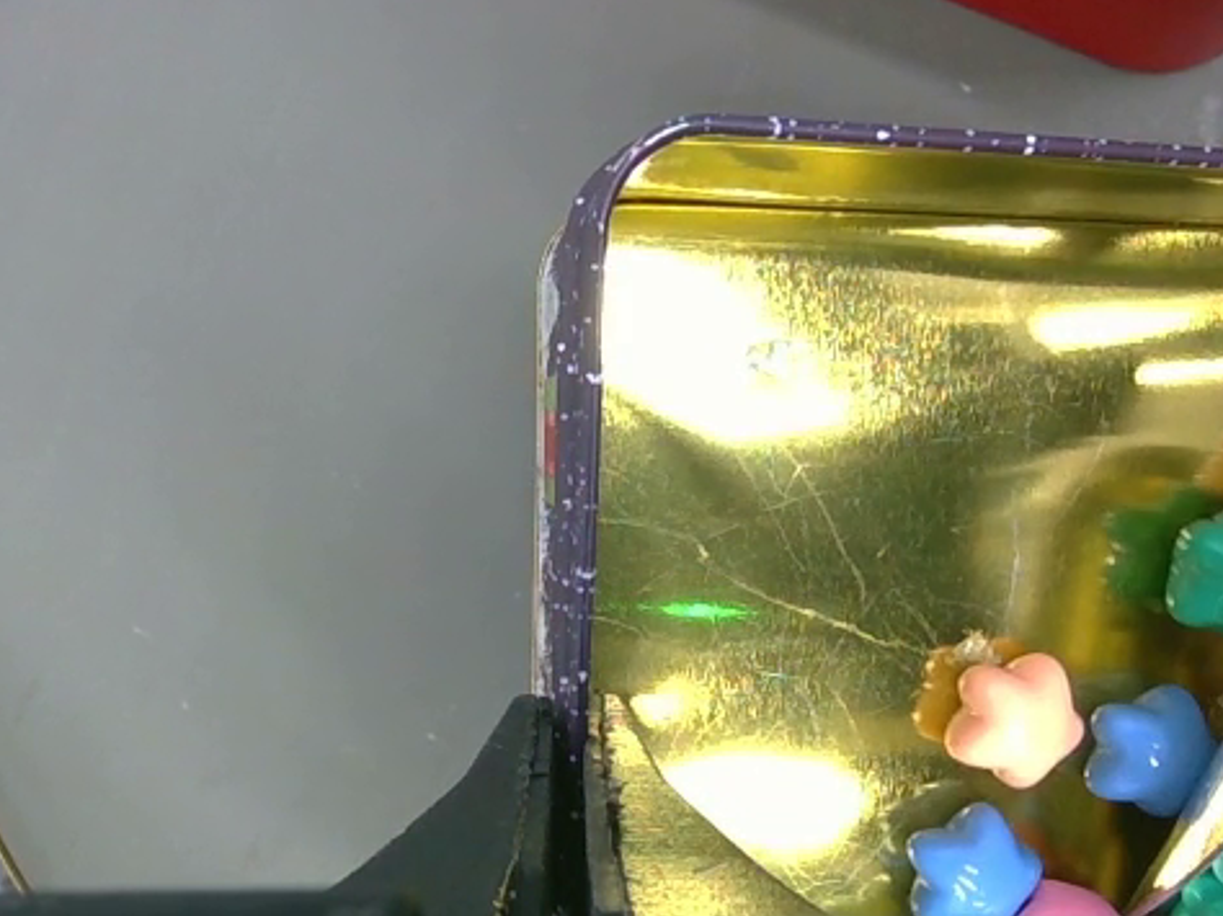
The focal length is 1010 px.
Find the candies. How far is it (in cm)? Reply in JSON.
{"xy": [1015, 716], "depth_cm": 19.5}
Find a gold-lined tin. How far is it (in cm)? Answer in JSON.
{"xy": [834, 488], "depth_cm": 19.0}
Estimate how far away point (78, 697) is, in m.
0.290
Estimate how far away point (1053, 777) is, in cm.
20.6
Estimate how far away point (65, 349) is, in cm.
27.2
